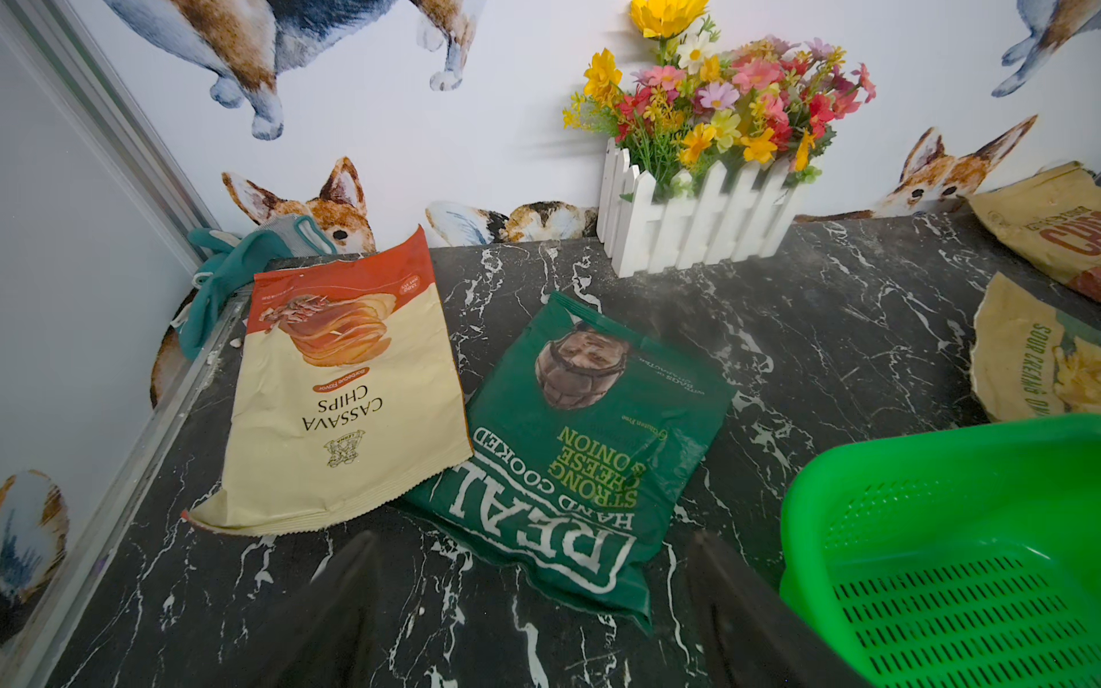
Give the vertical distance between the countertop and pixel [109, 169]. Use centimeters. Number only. 12.7
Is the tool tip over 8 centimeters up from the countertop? Yes
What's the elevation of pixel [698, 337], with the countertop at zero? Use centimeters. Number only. 0.0
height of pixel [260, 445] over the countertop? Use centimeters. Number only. 2.9
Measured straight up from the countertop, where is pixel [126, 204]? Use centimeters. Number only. 9.8
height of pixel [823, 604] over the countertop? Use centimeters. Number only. 9.7
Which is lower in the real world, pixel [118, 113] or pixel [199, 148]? pixel [199, 148]
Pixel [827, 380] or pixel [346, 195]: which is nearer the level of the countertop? pixel [827, 380]
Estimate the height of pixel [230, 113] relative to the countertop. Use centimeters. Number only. 15.0
